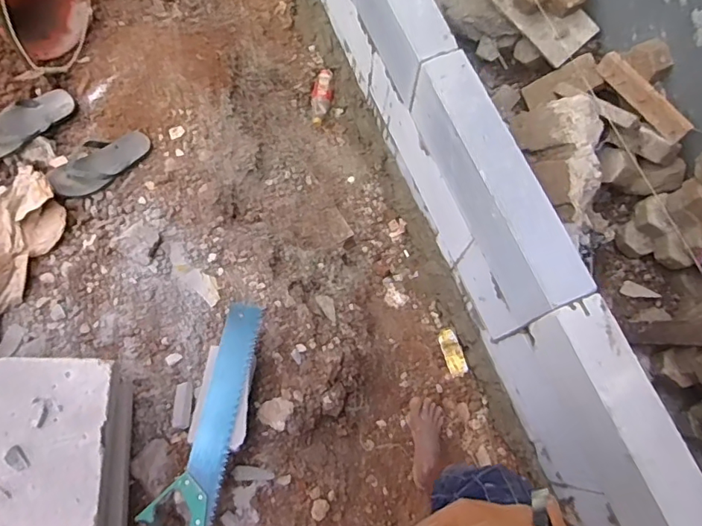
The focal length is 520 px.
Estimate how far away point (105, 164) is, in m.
1.303
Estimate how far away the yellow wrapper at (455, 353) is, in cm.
151.4
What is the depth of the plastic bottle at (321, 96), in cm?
171.8
